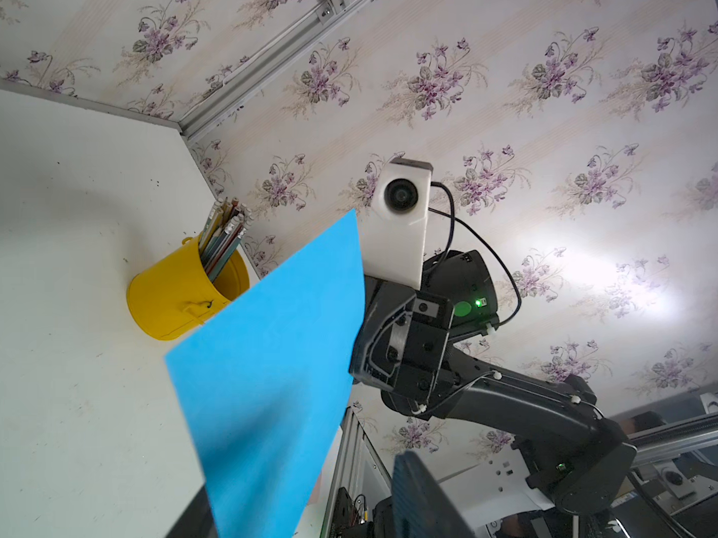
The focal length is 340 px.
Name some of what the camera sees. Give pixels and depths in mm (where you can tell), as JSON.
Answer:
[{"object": "sheet", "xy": [273, 396]}, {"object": "yellow pencil cup", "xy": [179, 301], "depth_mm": 372}]

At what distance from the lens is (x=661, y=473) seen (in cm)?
78.0

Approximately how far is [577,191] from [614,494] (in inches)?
21.43

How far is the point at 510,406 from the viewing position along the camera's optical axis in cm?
37.6

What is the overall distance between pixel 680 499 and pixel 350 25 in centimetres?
111.1

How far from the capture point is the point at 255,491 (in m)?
0.064

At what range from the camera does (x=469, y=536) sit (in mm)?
66

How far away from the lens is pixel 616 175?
74.7 cm

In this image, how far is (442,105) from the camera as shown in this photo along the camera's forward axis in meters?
0.724

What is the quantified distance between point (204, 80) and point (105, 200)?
0.354m

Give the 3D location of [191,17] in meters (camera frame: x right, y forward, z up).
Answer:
(-0.256, 0.497, 0.357)

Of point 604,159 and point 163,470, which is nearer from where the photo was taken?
point 163,470

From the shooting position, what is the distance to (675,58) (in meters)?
0.692

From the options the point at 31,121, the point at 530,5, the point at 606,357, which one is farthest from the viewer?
the point at 606,357

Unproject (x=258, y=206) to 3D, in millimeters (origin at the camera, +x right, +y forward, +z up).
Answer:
(-243, 788, 137)

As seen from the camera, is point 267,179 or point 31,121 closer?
point 31,121

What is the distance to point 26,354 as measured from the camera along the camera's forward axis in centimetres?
26.5

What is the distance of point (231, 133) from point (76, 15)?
37.7 cm
